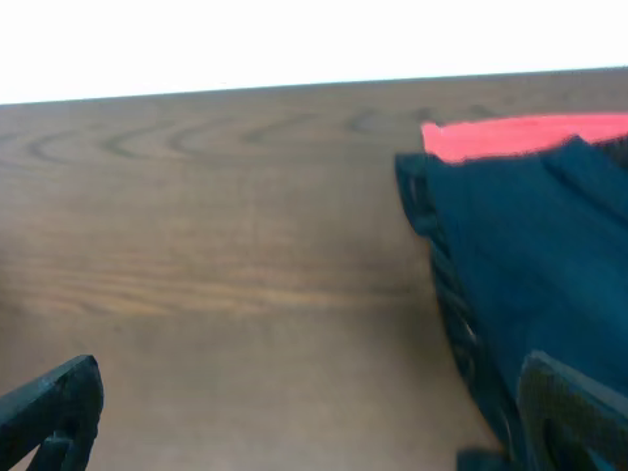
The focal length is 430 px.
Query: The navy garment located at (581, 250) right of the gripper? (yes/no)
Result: Yes.
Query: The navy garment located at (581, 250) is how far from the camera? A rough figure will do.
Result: 16 in.
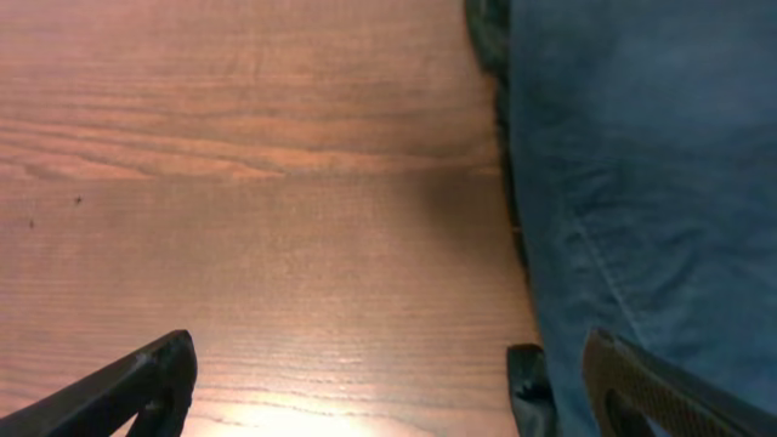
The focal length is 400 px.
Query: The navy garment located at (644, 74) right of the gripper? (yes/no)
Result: Yes.
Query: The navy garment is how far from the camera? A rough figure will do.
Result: 11 in.
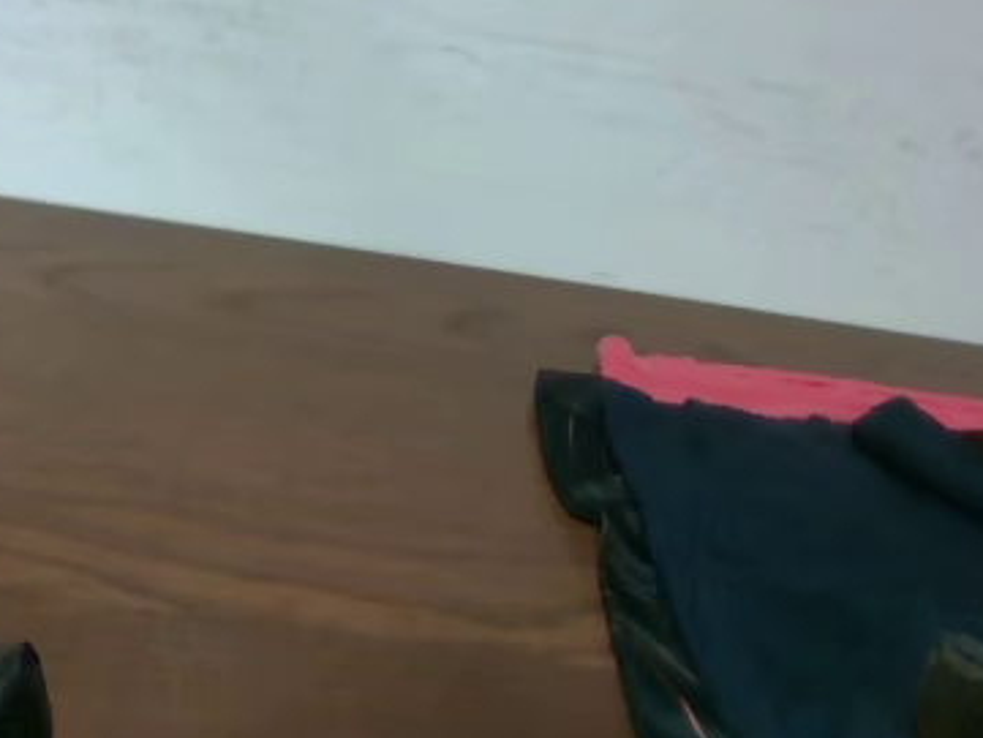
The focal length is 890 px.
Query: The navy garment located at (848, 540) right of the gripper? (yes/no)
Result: Yes.
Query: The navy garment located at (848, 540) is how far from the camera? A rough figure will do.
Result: 15 in.
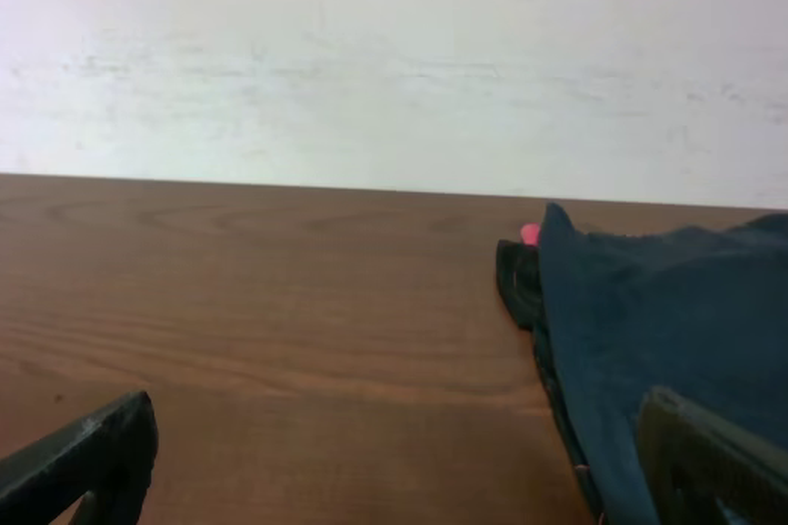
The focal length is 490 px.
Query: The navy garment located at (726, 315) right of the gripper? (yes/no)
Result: Yes.
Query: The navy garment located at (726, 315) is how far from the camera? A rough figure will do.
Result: 14 in.
